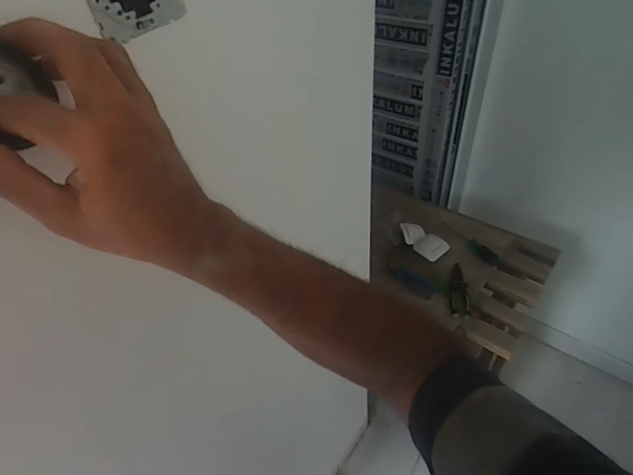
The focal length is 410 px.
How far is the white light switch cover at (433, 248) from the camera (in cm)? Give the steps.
Edges: (419, 238), (442, 255)
Real span parallel to the image plane ≈ 8.3 cm
Span in the image = √((442 - 419)² + (255 - 238)²) = 29 px
Distance from the camera = focal length · real span / span in the image = 410 · 8.3 / 29 = 117.3 cm
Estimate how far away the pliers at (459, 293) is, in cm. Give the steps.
Edges: (456, 263), (461, 316)
Real span parallel to the image plane ≈ 13.8 cm
Span in the image = √((461 - 456)² + (316 - 263)²) = 53 px
Distance from the camera = focal length · real span / span in the image = 410 · 13.8 / 53 = 106.8 cm
